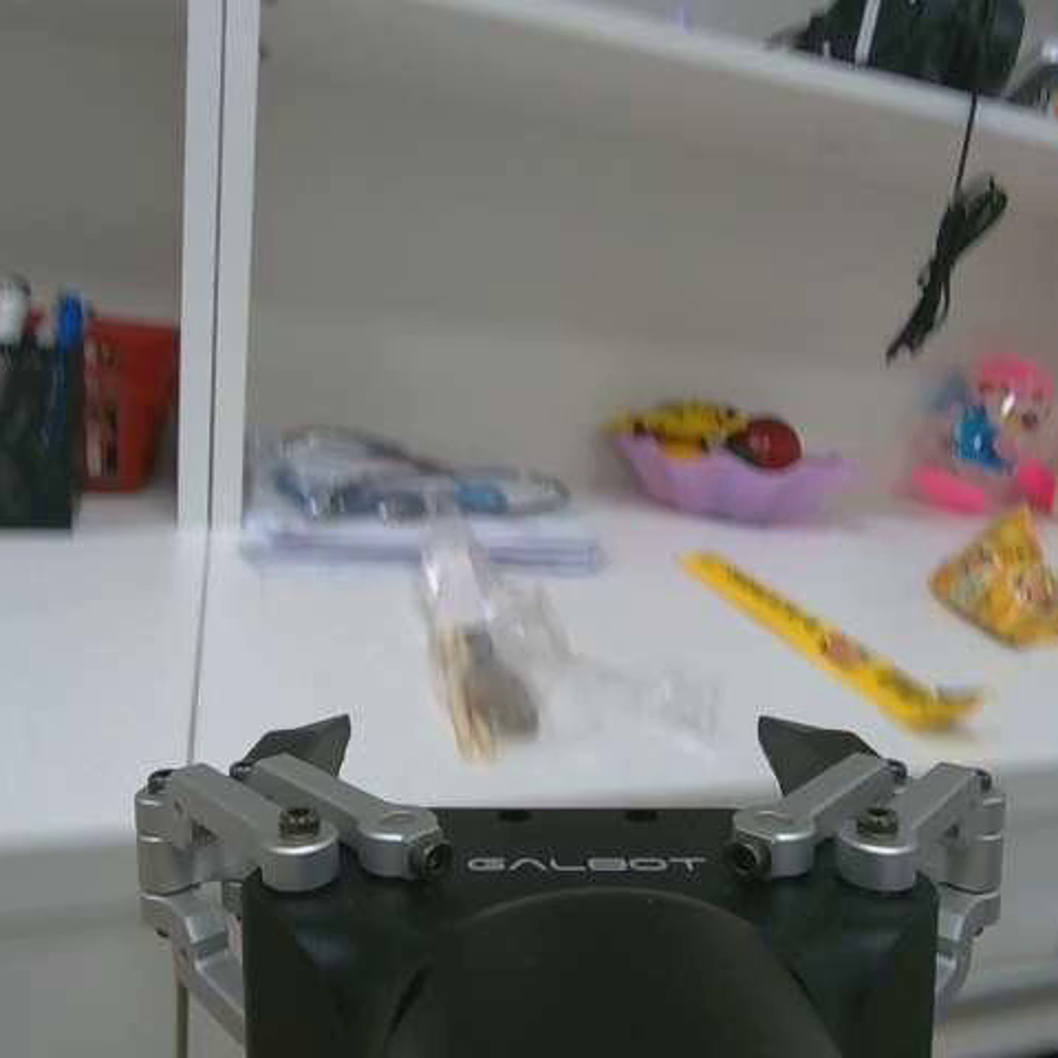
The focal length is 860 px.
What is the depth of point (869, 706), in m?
0.382
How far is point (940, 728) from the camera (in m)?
0.365
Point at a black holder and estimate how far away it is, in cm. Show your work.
Position in the image: (3, 406)
Endpoints: (2, 344), (2, 525)
Size in the image = 525 - 344 = 181 px
True size ≈ 10.2 cm
Distance from the camera = focal length · true size / size in the image = 860 · 10.2 / 181 = 48.5 cm
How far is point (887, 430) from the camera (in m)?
0.965
